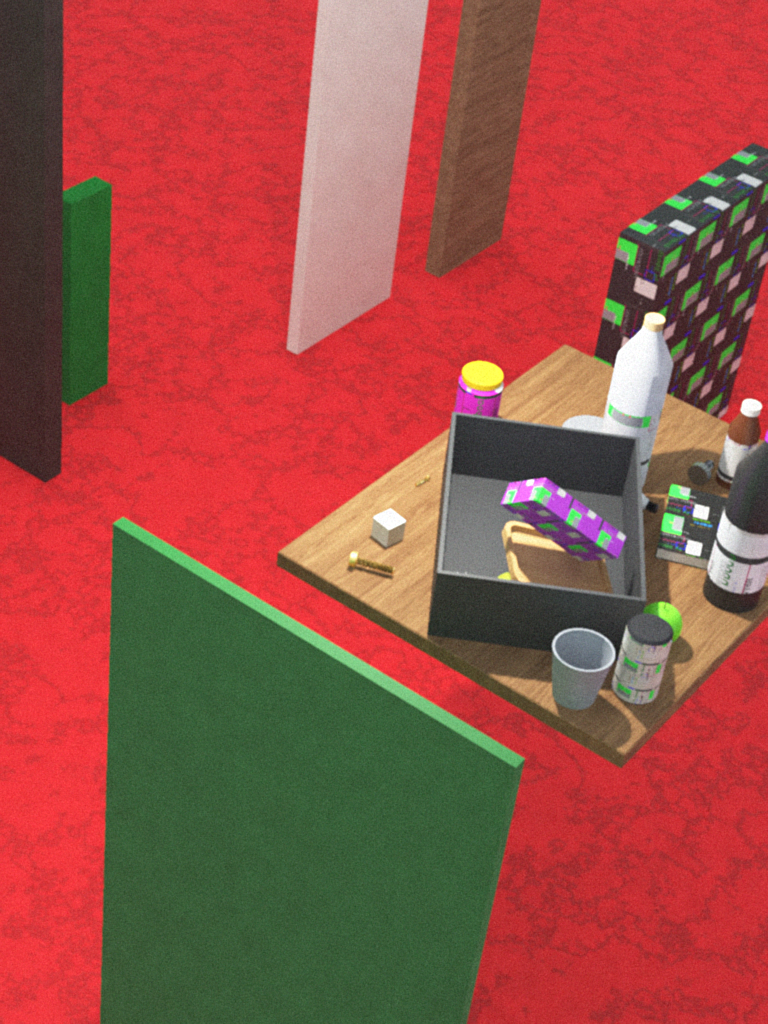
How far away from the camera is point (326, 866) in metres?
2.558

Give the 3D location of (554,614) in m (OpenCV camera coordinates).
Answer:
(0.245, 0.147, 2.737)

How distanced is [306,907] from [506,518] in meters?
0.723

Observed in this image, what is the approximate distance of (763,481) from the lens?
2750 mm

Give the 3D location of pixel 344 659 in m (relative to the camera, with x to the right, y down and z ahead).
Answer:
(-0.049, 0.182, 2.344)

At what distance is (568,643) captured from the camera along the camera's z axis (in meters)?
2.702

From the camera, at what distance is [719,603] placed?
2.894 metres

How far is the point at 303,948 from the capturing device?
2683 millimetres

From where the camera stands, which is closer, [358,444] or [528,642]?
[528,642]

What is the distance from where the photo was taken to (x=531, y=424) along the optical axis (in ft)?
9.901

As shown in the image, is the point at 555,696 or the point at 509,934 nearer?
the point at 555,696

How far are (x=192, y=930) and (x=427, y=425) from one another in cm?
213.4

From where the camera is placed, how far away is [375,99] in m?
4.688

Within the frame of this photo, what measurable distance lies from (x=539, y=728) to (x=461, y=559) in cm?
112.9

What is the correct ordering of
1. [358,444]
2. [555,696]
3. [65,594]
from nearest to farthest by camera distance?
[555,696], [65,594], [358,444]

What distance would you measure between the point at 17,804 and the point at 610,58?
12.849 ft

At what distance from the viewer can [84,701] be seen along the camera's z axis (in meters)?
3.883
